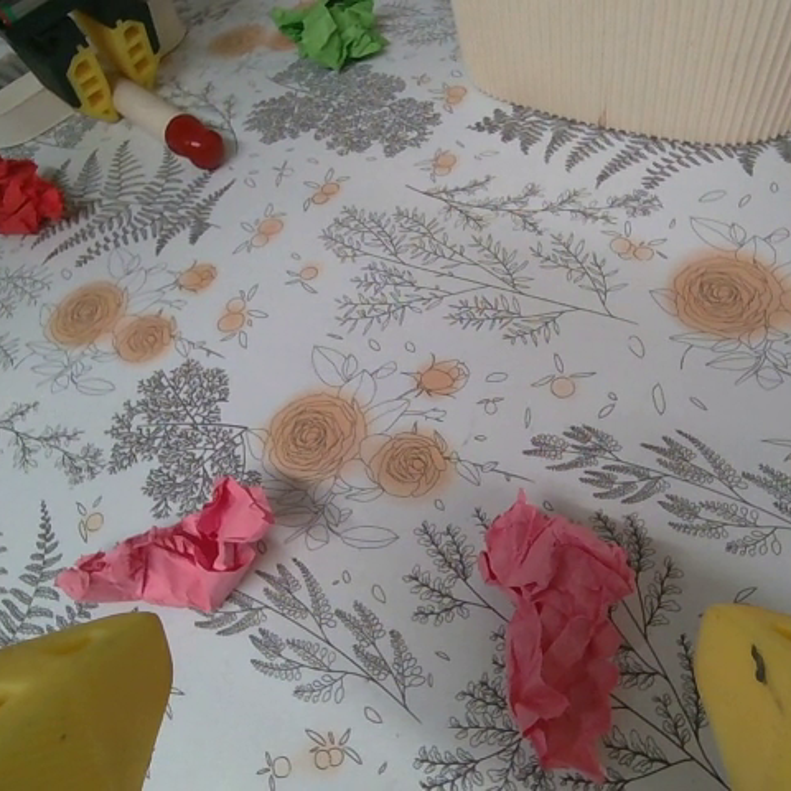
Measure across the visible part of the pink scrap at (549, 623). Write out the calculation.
Real span ≈ 6.1 cm
Endpoints: (530, 741), (566, 520)
Span in pixels = √((566 - 530)² + (741 - 520)²) = 224 px
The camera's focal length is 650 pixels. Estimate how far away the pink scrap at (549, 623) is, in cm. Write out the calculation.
Depth = focal length × real span / span in pixels = 650 × 6.1 / 224 = 17.7 cm
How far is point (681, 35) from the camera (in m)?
0.274
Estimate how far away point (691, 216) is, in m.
0.282
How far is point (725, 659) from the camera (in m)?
0.088
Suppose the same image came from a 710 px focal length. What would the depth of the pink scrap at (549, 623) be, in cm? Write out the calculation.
Depth = focal length × real span / span in pixels = 710 × 6.1 / 224 = 19.3 cm
